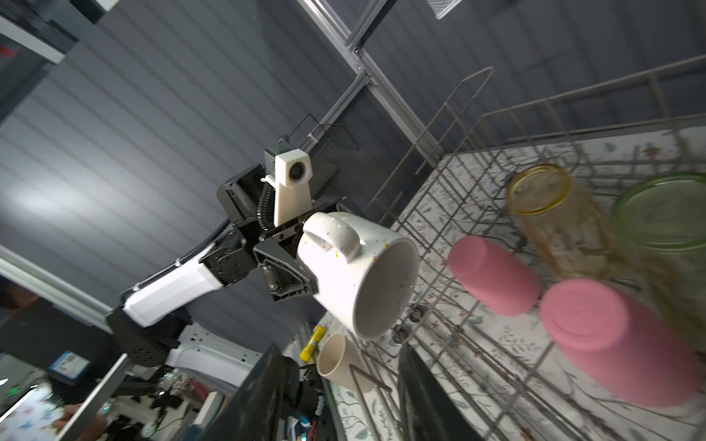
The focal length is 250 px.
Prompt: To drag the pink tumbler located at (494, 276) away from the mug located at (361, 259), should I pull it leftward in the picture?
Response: No.

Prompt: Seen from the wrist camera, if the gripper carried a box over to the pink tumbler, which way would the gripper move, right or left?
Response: Right.

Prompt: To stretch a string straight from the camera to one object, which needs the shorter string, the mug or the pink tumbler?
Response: The mug.

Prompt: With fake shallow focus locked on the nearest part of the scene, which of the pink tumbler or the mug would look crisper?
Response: The mug.

